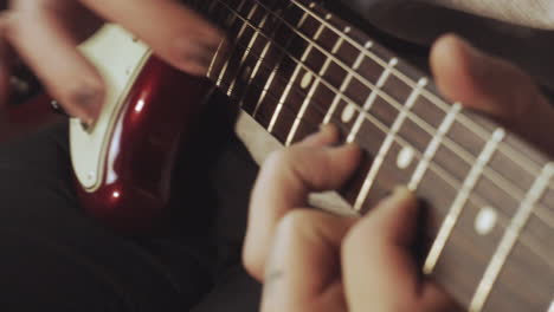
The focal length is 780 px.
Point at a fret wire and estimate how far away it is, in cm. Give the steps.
Position in the image: (461, 201)
Opposite edges: (424, 272), (500, 129)
Apparent span = √((500 - 424)² + (272 - 129)²) = 162 px
Physical span ≈ 4.5 cm
Distance from the camera = focal length · physical span / apparent span = 780 · 4.5 / 162 = 21.7 cm
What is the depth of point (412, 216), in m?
0.218
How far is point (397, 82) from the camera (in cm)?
23.4
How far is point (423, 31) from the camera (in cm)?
31.1
